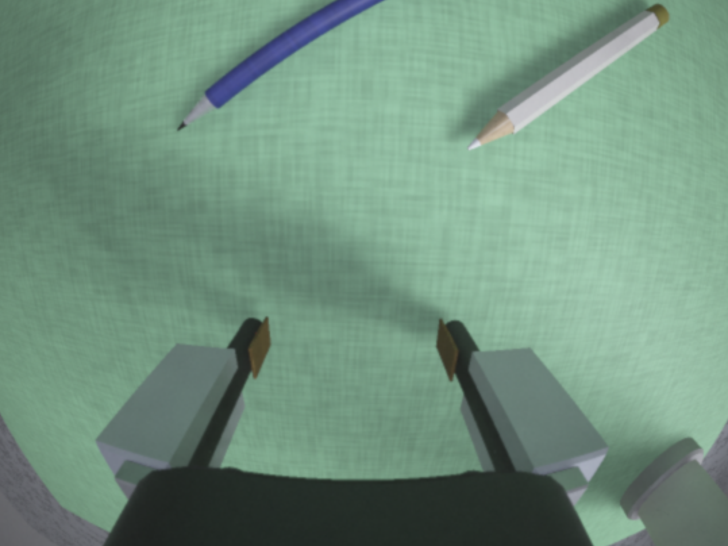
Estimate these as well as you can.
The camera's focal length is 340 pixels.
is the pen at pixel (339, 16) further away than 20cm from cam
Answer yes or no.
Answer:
no
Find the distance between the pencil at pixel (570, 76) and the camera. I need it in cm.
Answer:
around 9cm
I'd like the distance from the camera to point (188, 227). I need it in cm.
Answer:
around 12cm
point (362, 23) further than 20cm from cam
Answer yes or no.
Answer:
no
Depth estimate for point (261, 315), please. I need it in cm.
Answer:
around 13cm
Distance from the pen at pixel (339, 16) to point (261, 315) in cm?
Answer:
around 11cm
